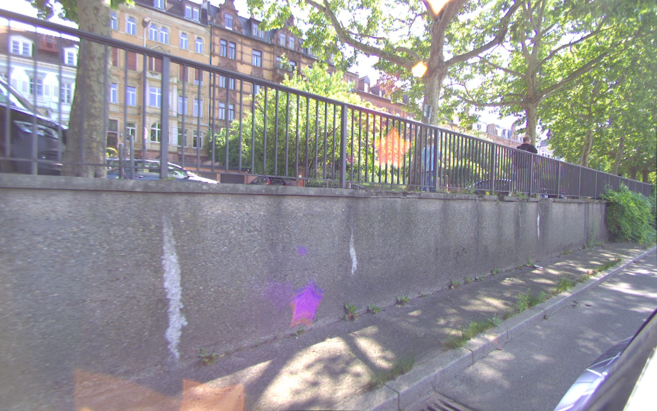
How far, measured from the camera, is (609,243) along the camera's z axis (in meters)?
11.3

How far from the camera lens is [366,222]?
409 cm

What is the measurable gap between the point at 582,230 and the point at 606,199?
2.80 metres

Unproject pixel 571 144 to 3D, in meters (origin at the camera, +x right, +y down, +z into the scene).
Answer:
(25.20, -5.62, 34.55)

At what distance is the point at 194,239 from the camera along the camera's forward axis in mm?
2766

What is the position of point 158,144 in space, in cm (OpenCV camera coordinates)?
(-1823, -610, 3746)

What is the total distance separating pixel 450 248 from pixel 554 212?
4.84 meters

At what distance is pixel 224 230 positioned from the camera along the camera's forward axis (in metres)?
2.95

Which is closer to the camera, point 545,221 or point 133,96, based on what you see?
point 133,96

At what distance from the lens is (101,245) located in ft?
7.74

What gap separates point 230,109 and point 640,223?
15338mm

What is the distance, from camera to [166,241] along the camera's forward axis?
104 inches

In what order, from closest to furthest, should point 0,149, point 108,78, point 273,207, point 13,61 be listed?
point 13,61 → point 108,78 → point 273,207 → point 0,149

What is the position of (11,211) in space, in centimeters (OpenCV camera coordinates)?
(-190, 6, 206)

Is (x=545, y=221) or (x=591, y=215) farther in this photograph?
(x=591, y=215)

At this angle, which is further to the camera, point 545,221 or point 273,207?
point 545,221

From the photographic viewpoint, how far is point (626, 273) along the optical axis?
7.32m

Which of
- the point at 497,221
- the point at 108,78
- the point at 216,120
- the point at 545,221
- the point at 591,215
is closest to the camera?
the point at 108,78

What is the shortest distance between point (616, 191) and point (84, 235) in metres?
15.6

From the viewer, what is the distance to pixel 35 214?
7.04ft

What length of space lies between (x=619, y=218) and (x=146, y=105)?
14879mm

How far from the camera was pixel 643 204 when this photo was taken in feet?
44.0

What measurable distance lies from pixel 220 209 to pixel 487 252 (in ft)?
16.6
